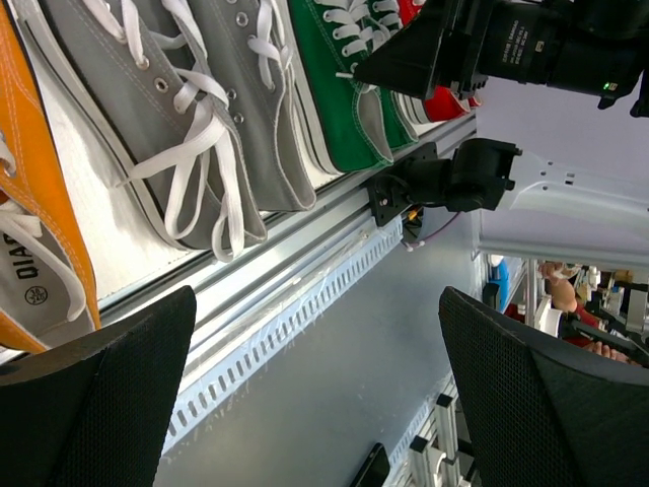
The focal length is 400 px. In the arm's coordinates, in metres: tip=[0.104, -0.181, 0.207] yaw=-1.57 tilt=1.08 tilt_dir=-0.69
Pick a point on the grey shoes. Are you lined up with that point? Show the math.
Grey shoes: pixel (193, 122)
Spot straight below the gripper: (99, 248)
Error right in the picture ≈ 0.032 m
Error up in the picture ≈ 0.081 m
Picture right, in the arm's axes = (cos(yaw), sin(yaw)) = (cos(-1.57), sin(-1.57)) = (0.001, -1.000)
Picture up, in the arm's axes = (-sin(yaw), cos(yaw)) = (1.000, 0.001)
Move = error right × picture right + error up × picture up = 0.032 × (0.001, -1.000) + 0.081 × (1.000, 0.001) = (0.081, -0.032) m
Goal = tip + move = (0.104, -0.181) + (0.081, -0.032) = (0.185, -0.213) m
Length of the move = √(0.081² + (-0.032)²) = 0.087 m
Lined up (within 0.02 m)? 0.087 ≥ 0.02, so no
